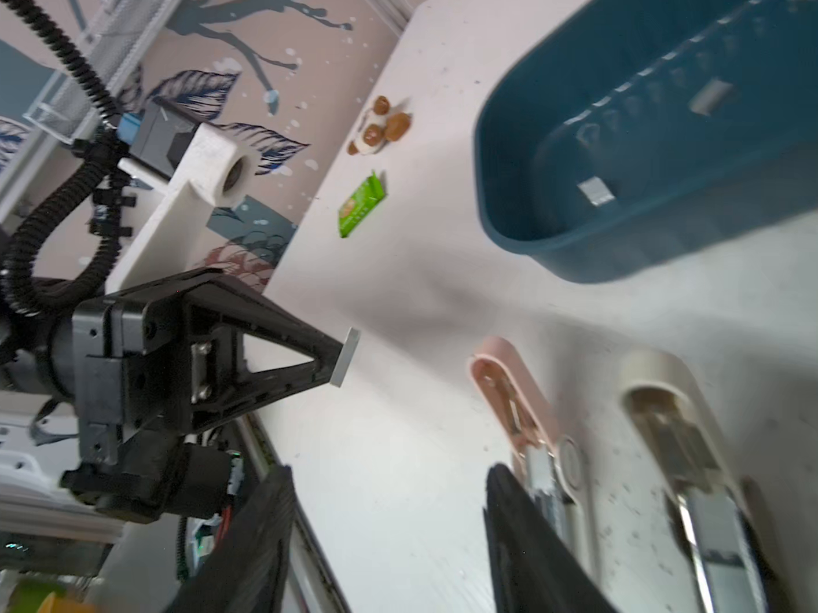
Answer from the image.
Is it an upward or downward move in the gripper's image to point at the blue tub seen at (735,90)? up
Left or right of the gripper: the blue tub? right
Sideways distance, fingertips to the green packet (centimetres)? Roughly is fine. left 2 cm
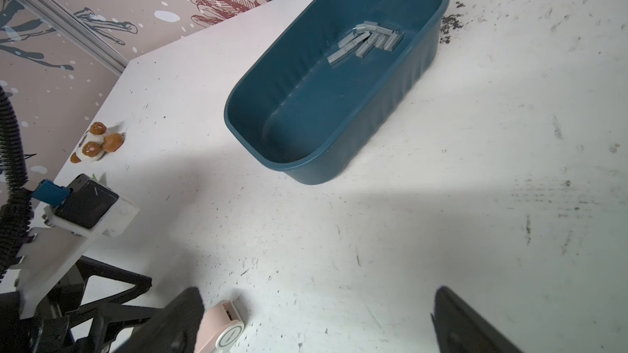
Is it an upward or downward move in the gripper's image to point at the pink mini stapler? down
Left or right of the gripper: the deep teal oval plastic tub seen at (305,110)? left
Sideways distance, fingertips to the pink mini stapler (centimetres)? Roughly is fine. left 8 cm
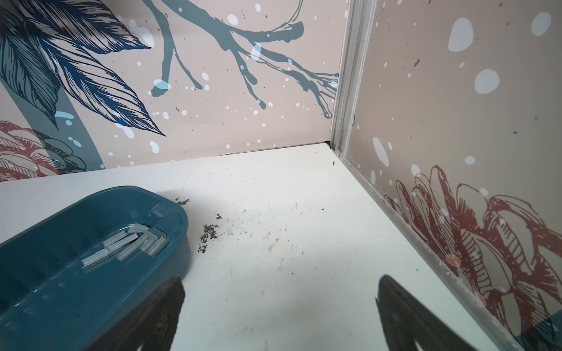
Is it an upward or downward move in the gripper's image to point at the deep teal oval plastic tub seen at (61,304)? down
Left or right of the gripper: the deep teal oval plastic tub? left
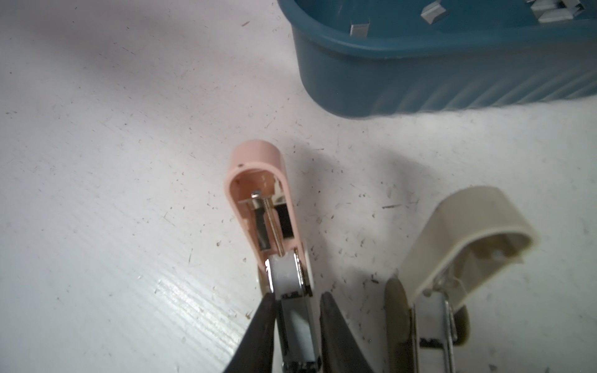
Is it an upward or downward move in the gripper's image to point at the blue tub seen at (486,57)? up
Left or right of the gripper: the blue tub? right
